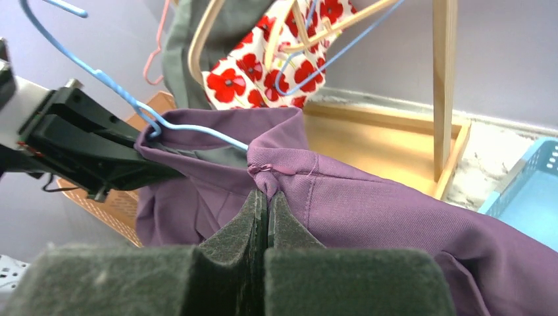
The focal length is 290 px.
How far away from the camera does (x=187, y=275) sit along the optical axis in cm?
3.3

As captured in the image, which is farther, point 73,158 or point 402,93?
point 402,93

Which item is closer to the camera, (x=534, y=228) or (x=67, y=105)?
(x=67, y=105)

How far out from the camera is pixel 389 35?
65.7cm

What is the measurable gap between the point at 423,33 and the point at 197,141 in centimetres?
58.5

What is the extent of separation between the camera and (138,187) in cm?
29.7

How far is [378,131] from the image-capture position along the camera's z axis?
0.738 metres

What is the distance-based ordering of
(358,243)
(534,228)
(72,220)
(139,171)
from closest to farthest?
(358,243)
(139,171)
(534,228)
(72,220)

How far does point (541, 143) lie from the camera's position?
0.481 meters

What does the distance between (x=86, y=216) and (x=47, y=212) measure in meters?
0.085

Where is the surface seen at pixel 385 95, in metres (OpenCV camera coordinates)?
(0.300, -0.184, 0.817)

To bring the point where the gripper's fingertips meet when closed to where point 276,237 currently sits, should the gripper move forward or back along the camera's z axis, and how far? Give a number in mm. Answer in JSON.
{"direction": "back", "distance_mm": 65}

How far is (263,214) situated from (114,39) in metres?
0.738

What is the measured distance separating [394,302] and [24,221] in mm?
882

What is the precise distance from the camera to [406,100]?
778mm

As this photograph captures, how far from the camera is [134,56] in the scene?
0.703 metres

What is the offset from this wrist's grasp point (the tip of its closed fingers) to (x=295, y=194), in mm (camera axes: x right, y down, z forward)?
(13, -1, 0)

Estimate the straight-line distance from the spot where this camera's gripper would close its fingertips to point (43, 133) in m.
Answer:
0.200

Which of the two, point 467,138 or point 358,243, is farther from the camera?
point 467,138

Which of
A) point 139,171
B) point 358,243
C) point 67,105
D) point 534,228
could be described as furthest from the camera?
point 534,228

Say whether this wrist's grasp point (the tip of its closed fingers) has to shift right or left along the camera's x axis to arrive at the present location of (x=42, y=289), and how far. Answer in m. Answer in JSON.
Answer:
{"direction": "left", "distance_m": 0.021}

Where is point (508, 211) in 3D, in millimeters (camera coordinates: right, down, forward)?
(410, 93, 506)

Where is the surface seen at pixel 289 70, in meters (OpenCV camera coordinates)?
(0.017, -0.171, 0.546)

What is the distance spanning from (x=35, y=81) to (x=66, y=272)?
2.489ft

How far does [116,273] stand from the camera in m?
0.032

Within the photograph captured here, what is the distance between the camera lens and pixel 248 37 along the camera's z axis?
0.504 m

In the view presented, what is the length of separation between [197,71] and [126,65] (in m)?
0.359
